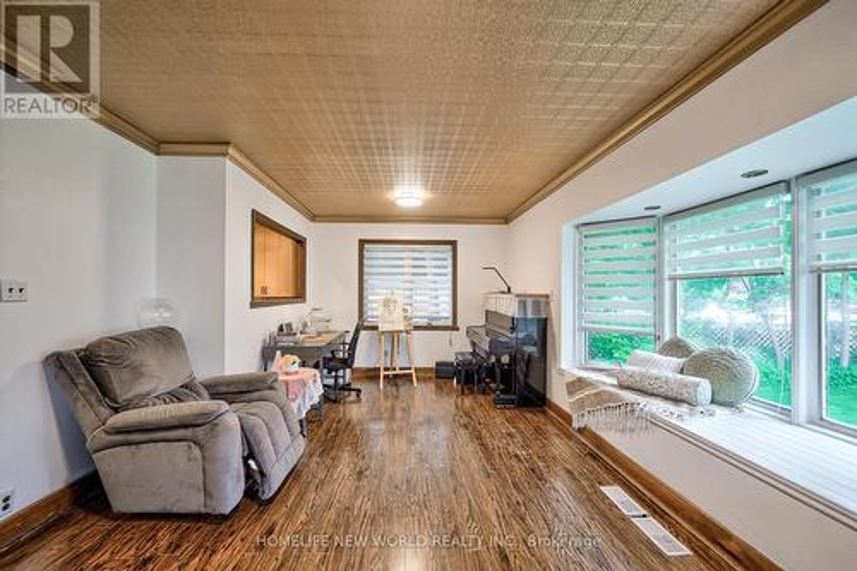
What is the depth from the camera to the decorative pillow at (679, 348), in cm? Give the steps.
Opposite edges: (658, 345), (696, 350)
True span parallel to the image plane ≈ 30.8 cm
Span in the image = √((696 − 658)² + (350 − 345)²) = 38 px
Focal length ≈ 360 px
Distance from the camera = focal length × true span / span in the image = 360 × 30.8 / 38 = 291.8 cm
